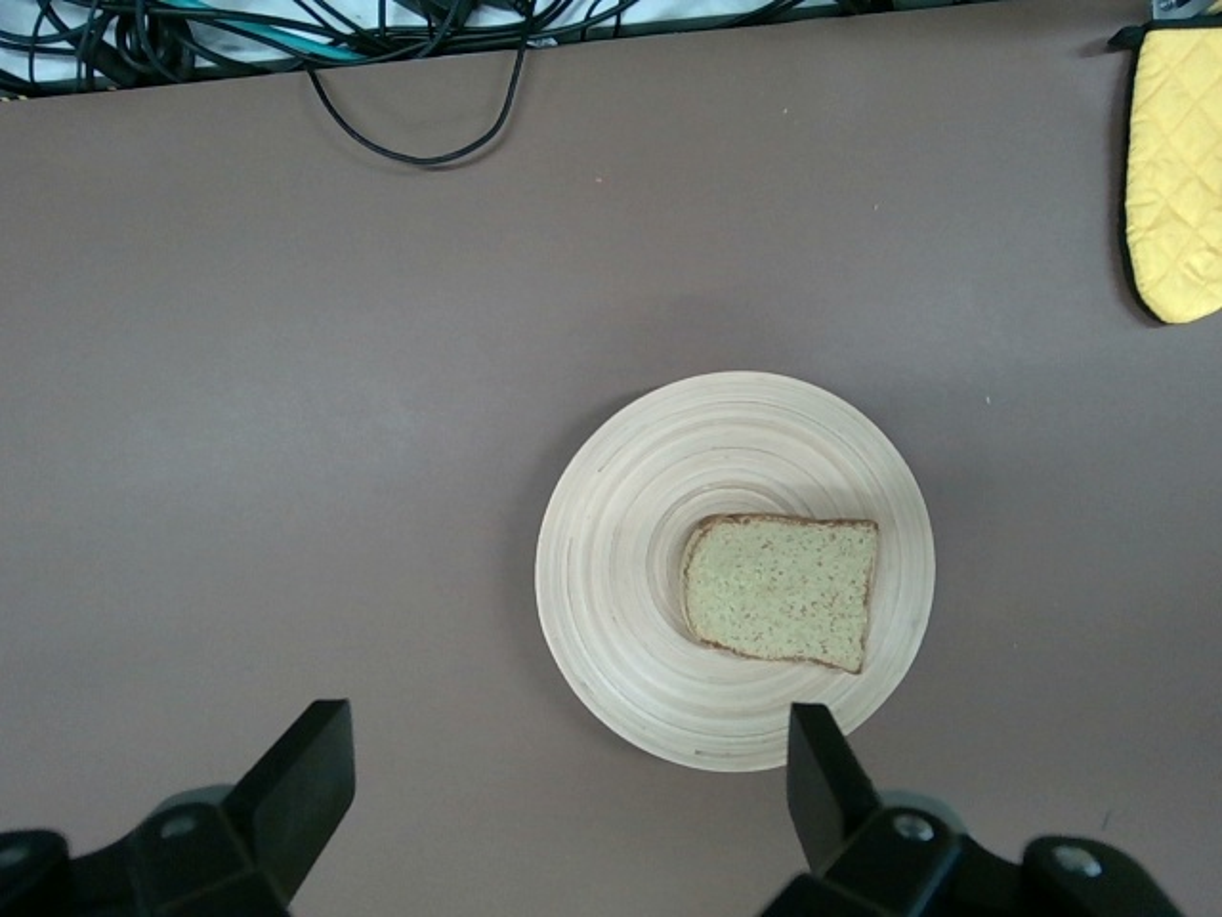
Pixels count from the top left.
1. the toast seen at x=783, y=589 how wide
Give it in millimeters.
142 millimeters
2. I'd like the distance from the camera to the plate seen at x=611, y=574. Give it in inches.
22.3 inches
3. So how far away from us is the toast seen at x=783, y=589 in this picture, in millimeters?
561 millimeters
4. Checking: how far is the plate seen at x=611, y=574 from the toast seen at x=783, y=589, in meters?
0.131 meters
